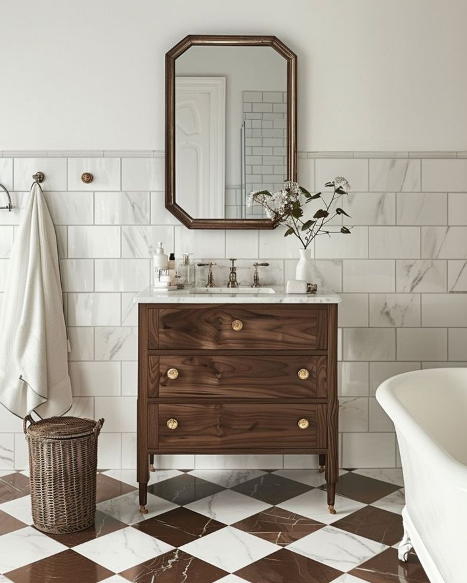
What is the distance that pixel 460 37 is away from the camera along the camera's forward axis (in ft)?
9.96

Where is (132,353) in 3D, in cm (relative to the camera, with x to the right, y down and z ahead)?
(-51, 31, 312)

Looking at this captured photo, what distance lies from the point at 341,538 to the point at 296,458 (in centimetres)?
77

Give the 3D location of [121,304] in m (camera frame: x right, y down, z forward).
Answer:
(-0.57, 0.06, 3.11)

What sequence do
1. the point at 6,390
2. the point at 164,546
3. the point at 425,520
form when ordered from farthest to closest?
the point at 6,390 > the point at 164,546 > the point at 425,520

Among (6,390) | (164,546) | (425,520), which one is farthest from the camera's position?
(6,390)

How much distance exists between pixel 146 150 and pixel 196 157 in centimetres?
26

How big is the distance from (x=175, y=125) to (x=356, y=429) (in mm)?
1773

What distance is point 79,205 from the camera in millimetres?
3072

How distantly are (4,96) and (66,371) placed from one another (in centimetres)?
138

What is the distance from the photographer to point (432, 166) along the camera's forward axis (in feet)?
10.1

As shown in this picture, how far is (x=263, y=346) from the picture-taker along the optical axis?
2546mm

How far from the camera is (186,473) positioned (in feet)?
10.1

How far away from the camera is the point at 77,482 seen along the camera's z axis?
2448 mm

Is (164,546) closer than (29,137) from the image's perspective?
Yes

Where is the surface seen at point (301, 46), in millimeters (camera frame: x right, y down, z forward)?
(333, -1204, 3037)

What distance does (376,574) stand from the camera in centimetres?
211

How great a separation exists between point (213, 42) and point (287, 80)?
15.9 inches

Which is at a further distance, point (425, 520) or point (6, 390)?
point (6, 390)

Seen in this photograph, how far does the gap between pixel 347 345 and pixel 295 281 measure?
633mm

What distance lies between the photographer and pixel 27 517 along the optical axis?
2.57 m

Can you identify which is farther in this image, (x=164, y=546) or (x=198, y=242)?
(x=198, y=242)

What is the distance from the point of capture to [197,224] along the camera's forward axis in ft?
9.96
